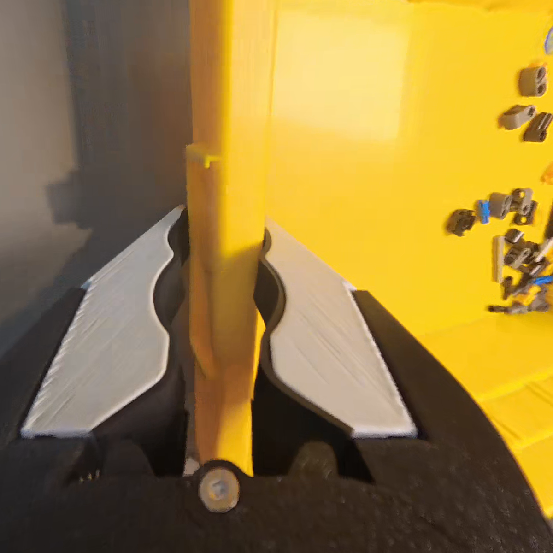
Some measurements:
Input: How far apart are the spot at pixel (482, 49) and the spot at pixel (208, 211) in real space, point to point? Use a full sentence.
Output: The spot at pixel (482, 49) and the spot at pixel (208, 211) are 0.168 m apart.
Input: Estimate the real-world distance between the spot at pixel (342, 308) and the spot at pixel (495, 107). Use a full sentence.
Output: The spot at pixel (342, 308) and the spot at pixel (495, 107) are 0.180 m apart.
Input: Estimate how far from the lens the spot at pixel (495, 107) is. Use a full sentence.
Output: The camera's distance to the spot at pixel (495, 107) comes out to 0.208 m.
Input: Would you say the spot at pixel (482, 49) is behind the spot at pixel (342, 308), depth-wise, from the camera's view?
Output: Yes.
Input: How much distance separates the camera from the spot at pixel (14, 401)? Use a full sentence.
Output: By my estimate, the spot at pixel (14, 401) is 0.062 m from the camera.
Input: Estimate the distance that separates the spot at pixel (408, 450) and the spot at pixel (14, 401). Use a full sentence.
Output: distance from the spot at pixel (408, 450) to the spot at pixel (14, 401) is roughly 0.068 m
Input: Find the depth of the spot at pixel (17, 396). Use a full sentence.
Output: The z-distance from the camera to the spot at pixel (17, 396) is 0.063 m.
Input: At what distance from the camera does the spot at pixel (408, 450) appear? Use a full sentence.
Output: The spot at pixel (408, 450) sits 0.066 m from the camera.
